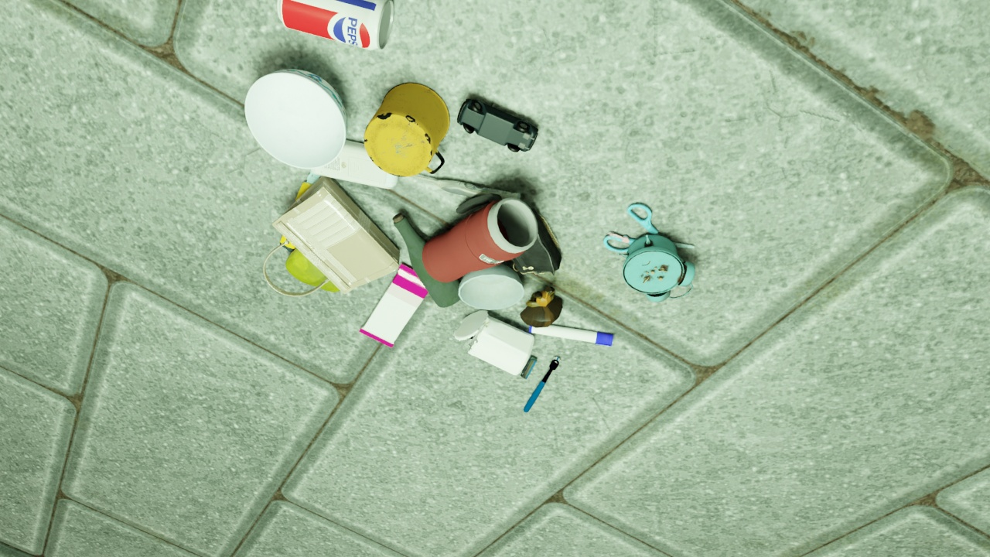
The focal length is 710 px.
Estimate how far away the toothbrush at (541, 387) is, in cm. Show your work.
Edges: (559, 356), (525, 412)
Real size across the view ≈ 12.1 cm
Apparent size = sqrt((559 - 525)^2 + (412 - 356)^2) = 66 px
Depth = focal length * real size / apparent size = 710 * 12.1 / 66 = 130.2 cm
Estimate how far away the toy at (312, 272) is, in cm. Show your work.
Edges: (291, 250), (334, 292)
Real size across the view ≈ 10.3 cm
Apparent size = sqrt((334 - 291)^2 + (292 - 250)^2) = 60 px
Depth = focal length * real size / apparent size = 710 * 10.3 / 60 = 121.9 cm
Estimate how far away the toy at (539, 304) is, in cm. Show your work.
Edges: (554, 289), (524, 322)
Real size across the view ≈ 7.3 cm
Apparent size = sqrt((554 - 524)^2 + (322 - 289)^2) = 45 px
Depth = focal length * real size / apparent size = 710 * 7.3 / 45 = 115.2 cm
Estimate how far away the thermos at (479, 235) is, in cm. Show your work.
Edges: (422, 259), (535, 218)
Real size across the view ≈ 18.0 cm
Apparent size = sqrt((535 - 422)^2 + (259 - 218)^2) = 120 px
Depth = focal length * real size / apparent size = 710 * 18.0 / 120 = 106.5 cm
